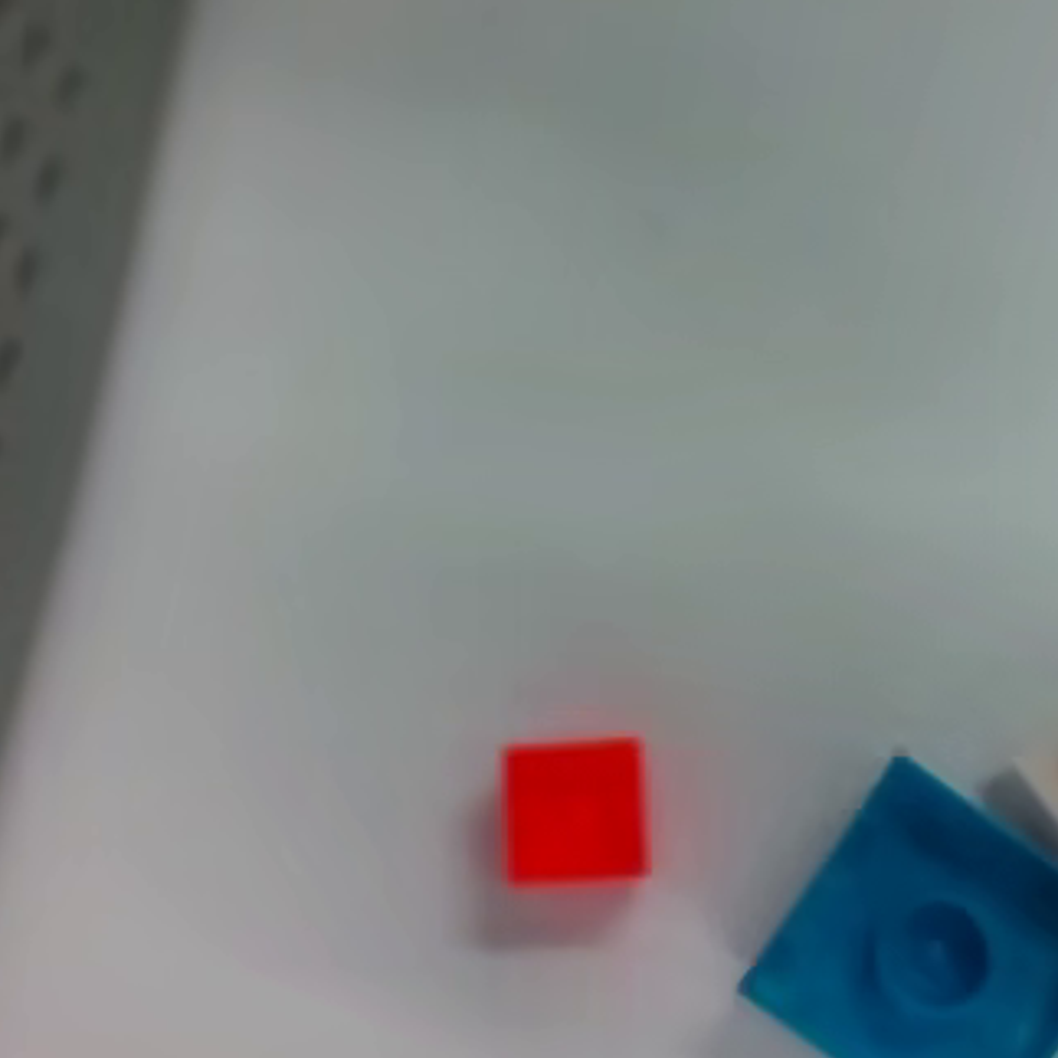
Tell me how far into the scene the small red block @ x=574, y=791 sits, measured from the camera.
[A] 3 in
[B] 2 in
[C] 9 in
[D] 5 in
C
teleop here, will the small red block @ x=574, y=791 fit between the pads at 1.2 in open?
[A] No
[B] Yes
B
